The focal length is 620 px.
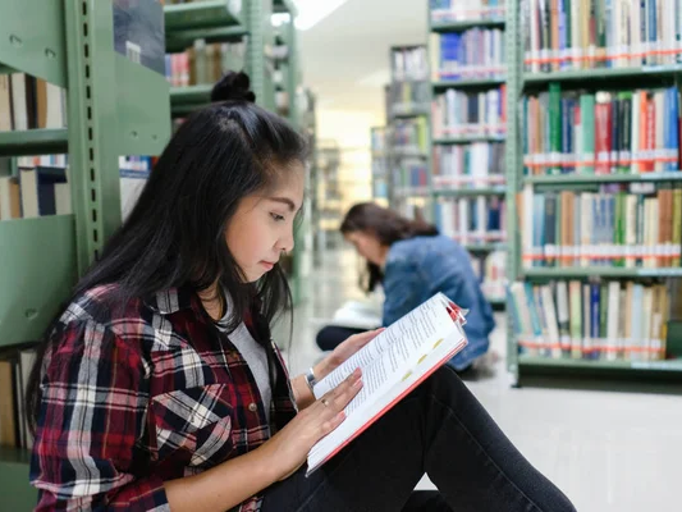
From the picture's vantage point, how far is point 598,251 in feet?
7.94

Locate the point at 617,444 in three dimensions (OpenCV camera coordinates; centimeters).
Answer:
(86, 59, 193)

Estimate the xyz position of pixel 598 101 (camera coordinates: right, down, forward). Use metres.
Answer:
(1.00, -0.60, 2.40)

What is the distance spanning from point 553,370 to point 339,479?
2138mm

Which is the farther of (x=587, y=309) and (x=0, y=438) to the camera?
(x=587, y=309)

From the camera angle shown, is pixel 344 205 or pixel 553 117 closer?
pixel 553 117

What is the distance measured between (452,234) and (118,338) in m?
3.70

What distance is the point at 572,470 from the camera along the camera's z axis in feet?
5.71

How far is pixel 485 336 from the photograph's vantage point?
2686mm

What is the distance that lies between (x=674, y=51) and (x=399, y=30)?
447cm

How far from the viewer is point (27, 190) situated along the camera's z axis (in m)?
1.28

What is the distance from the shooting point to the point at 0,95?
5.03 feet

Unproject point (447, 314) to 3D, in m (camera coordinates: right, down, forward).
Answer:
(0.15, 0.08, 0.87)

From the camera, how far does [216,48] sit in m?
3.38

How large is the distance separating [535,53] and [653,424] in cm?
146

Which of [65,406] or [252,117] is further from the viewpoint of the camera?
[252,117]

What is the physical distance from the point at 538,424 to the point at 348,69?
6890mm

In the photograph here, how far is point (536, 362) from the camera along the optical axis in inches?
97.8

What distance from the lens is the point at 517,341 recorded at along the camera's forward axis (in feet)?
8.31

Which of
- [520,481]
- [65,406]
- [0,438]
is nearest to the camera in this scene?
[65,406]

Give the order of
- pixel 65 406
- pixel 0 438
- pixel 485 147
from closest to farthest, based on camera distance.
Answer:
pixel 65 406 → pixel 0 438 → pixel 485 147

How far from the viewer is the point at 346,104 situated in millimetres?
10977

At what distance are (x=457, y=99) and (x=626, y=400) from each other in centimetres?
241
